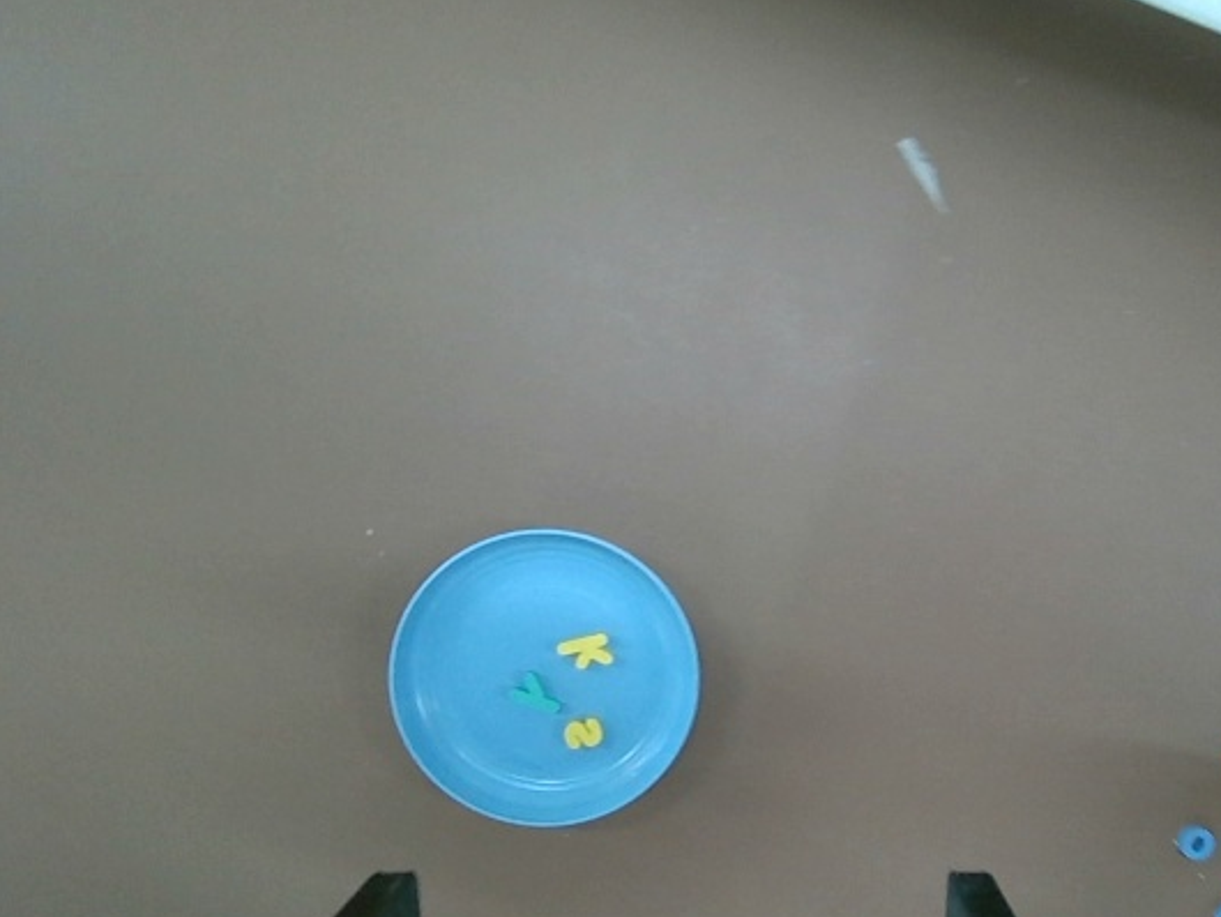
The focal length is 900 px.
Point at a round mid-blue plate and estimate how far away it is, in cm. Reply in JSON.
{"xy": [491, 706], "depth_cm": 59.3}
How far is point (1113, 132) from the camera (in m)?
0.59
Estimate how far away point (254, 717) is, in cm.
58.9
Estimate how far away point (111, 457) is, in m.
0.56
